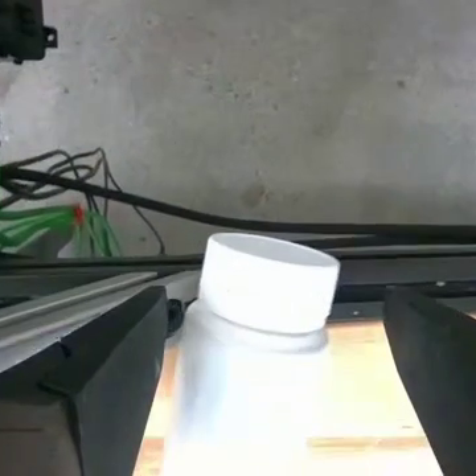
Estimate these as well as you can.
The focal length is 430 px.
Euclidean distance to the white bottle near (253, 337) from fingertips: 12 mm
